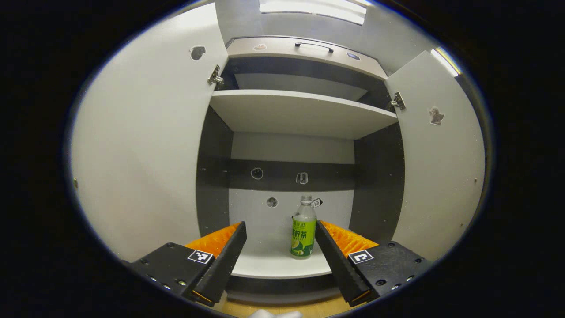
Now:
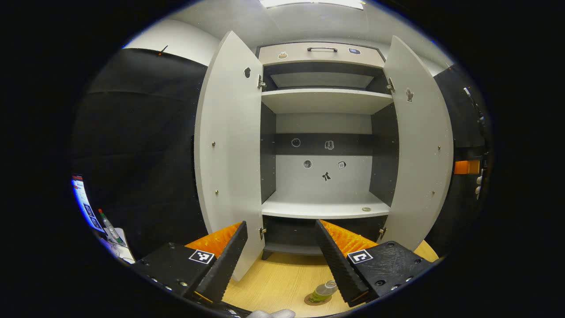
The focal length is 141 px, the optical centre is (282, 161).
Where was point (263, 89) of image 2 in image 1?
[217, 87]
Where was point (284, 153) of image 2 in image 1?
[241, 186]
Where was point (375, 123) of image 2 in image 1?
[359, 151]
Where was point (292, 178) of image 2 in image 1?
[250, 221]
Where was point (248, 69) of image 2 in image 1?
[201, 48]
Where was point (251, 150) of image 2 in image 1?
[175, 194]
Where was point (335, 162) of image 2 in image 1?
[308, 200]
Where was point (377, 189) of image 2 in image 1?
[362, 230]
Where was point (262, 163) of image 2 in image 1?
[204, 207]
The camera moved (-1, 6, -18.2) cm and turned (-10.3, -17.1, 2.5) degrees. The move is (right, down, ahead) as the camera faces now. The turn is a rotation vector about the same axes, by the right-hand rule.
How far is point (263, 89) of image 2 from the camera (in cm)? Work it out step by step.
In image 1: (217, 87)
Lens distortion: too large to triangulate
Estimated depth: about 42.5 cm
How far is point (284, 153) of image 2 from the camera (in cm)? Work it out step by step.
In image 1: (241, 186)
Lens distortion: small
Corrected for the turn = (241, 186) rotated by (10.3, 17.1, -2.5) degrees = (285, 161)
Shift in y = 161 - 153 = 8 px, too small to triangulate
Estimated depth: about 67.3 cm
